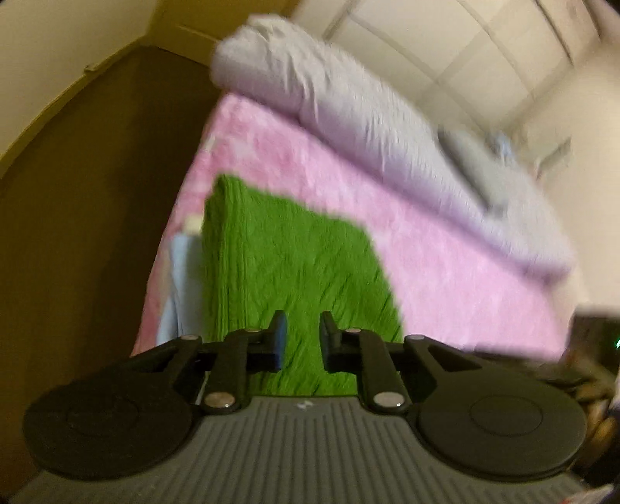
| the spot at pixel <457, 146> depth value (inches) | 35.1 |
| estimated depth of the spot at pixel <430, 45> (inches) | 53.0 |
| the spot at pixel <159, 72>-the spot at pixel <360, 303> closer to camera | spot at pixel <360, 303> |
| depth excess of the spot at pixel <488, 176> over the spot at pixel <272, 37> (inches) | 15.4 |
